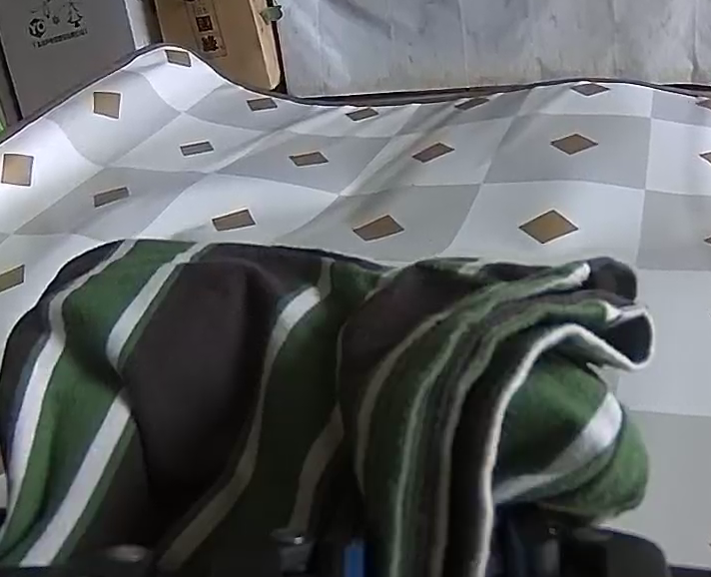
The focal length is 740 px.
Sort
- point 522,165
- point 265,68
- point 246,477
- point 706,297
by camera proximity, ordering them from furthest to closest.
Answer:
1. point 265,68
2. point 522,165
3. point 706,297
4. point 246,477

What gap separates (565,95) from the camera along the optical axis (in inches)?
37.06

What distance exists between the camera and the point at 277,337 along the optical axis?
0.185m

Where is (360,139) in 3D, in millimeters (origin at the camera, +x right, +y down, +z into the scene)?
(5, -204, 1003)

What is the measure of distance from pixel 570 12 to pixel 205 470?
1715 millimetres

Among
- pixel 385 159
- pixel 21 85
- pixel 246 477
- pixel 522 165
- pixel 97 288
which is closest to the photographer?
pixel 246 477

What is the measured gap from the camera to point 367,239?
722mm

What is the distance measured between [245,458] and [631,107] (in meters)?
0.847

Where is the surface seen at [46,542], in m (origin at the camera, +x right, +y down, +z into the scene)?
(-0.073, 0.057, 0.156)

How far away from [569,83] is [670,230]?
1.353 ft

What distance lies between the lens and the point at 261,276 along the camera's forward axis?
0.199m

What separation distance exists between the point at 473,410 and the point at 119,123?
3.325ft

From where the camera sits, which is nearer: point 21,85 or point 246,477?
point 246,477

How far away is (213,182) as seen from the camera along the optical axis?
87.5cm

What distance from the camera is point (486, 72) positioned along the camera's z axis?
70.32 inches

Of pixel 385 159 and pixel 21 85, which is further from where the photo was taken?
pixel 21 85

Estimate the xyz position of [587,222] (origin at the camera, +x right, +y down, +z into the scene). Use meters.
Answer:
(0.214, -0.063, 0.665)

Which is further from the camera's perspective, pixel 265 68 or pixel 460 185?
pixel 265 68

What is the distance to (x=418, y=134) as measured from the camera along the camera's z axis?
0.978 metres

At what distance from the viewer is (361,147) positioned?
97.3 centimetres

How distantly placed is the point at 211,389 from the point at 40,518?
53mm

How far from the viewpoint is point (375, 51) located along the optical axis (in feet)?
6.046

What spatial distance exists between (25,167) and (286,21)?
1123 mm
